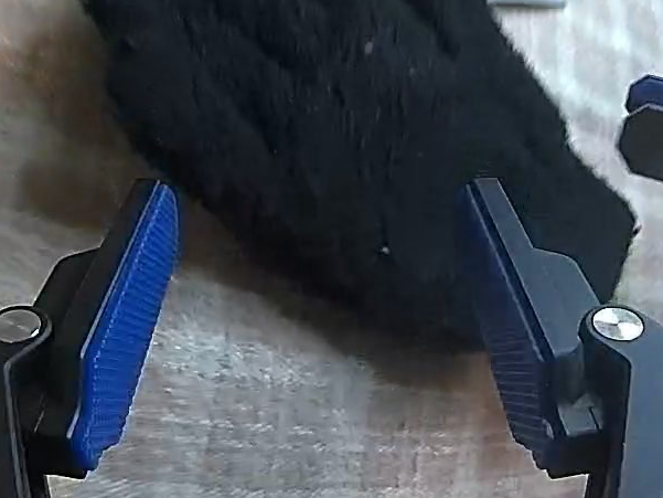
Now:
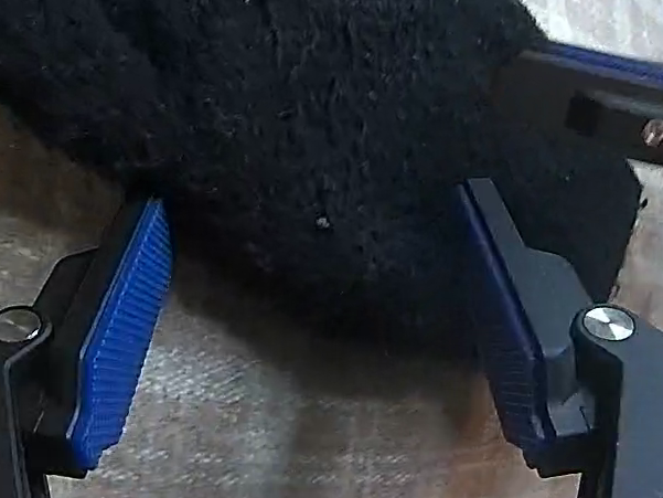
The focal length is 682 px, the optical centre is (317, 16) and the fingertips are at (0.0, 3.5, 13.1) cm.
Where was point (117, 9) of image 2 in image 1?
[238, 101]
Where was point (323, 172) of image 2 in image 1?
[384, 212]
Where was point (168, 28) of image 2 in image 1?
[272, 113]
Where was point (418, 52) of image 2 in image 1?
[453, 118]
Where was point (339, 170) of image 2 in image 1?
[395, 211]
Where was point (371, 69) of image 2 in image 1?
[418, 134]
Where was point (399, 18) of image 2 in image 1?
[438, 92]
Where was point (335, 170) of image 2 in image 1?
[393, 211]
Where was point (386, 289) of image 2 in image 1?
[429, 296]
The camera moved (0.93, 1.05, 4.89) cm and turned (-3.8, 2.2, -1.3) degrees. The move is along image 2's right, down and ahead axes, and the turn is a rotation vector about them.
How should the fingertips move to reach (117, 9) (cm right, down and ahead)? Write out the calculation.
Same point in image 1: (238, 101)
Lens distortion: small
With the camera's turn undone = (238, 101) rotated by (3.8, -2.2, 1.3) degrees = (210, 54)
Disparity in x = 210 - 117 = 93 px
Pixels from centre = 210 - 317 = -107 px
Depth = (focal length * move right - pixels from centre * move ahead) / disparity = (682 * 0.93 - (-107) * 4.89) / 93 = (634.26 - (-523.23)) / 93 = 1157.49 / 93 = 12.4 cm
Right of the camera = (x - centre x) * depth / focal length = (117 - 317) * 12.4 / 682 = -3.6 cm
Down from the camera = (y - centre y) * depth / focal length = (9 - 16) * 12.4 / 682 = -0.1 cm
From the fingertips = (right, down, depth) - fingertips = (-3.6, -0.1, 12.4) - (0.0, 3.5, 13.1) = (-3.6, -3.6, -0.7) cm
Between the fingers? no
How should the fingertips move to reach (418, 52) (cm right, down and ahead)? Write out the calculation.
Same point in image 1: (453, 118)
Lens distortion: too large to triangulate
Depth ≈ 15.9 cm
Right of the camera = (x - centre x) * depth / focal length = (418 - 317) * 15.9 / 682 = 2.4 cm
Down from the camera = (y - centre y) * depth / focal length = (52 - 16) * 15.9 / 682 = 0.8 cm
From the fingertips = (right, down, depth) - fingertips = (2.4, 0.8, 15.9) - (0.0, 3.5, 13.1) = (2.4, -2.7, 2.8) cm
Between the fingers? no
